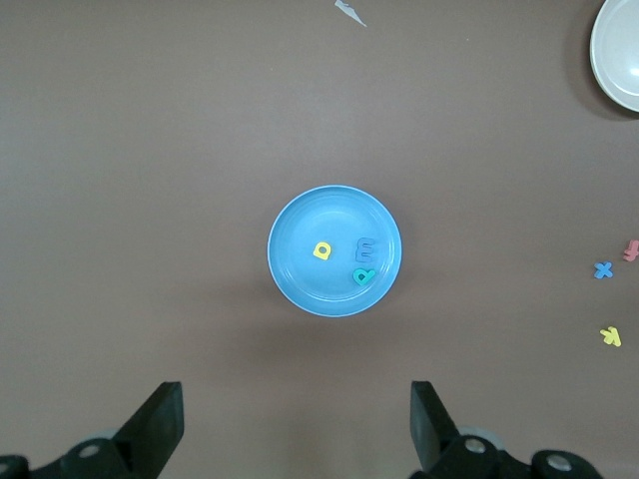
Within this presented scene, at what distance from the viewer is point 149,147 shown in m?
0.567

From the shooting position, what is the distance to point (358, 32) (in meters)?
0.550

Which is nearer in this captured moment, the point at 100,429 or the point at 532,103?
the point at 532,103

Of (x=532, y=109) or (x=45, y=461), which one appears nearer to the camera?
(x=532, y=109)

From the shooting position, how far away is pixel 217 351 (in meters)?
0.612

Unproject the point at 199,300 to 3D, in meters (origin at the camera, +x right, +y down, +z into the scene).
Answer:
(-0.192, 0.088, 0.600)

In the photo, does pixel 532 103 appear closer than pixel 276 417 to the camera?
Yes

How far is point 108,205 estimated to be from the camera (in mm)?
578

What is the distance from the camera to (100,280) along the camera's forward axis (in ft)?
1.947

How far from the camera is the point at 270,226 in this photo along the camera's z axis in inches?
23.06

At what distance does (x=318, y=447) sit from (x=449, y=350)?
27.0 cm

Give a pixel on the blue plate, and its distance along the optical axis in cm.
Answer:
[300,215], 57.4 cm

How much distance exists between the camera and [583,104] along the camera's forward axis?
1.870 feet

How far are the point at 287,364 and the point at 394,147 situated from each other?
0.377 meters

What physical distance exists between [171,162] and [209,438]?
44.8 centimetres

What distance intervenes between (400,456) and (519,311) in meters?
0.309

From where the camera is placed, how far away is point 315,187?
57.9 cm

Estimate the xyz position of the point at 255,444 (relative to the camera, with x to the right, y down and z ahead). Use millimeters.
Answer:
(-112, 332, 636)
